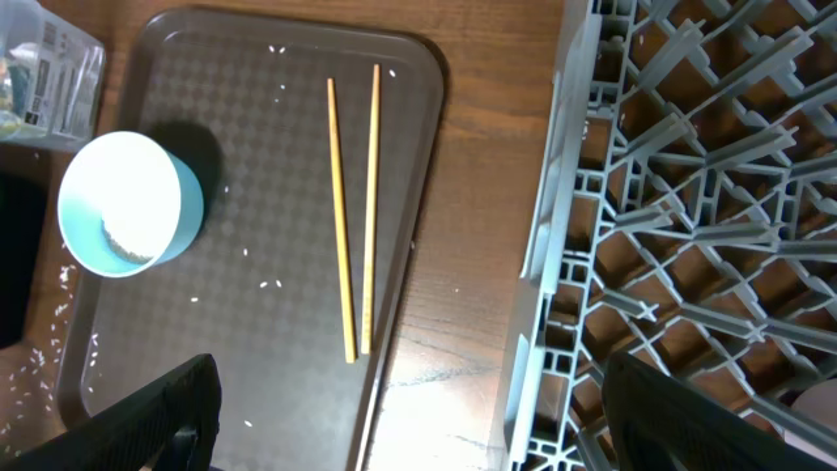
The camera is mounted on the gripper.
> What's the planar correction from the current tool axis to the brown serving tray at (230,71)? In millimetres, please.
169 mm left and 46 mm up
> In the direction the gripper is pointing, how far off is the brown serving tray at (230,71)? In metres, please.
0.337 m
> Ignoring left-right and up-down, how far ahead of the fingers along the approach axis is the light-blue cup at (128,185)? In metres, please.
0.291 m
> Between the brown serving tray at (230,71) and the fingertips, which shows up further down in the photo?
the fingertips
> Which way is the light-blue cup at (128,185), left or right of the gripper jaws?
left
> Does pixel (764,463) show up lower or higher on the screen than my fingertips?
lower
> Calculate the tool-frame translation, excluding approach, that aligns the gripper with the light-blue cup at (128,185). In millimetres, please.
261 mm left and 47 mm down
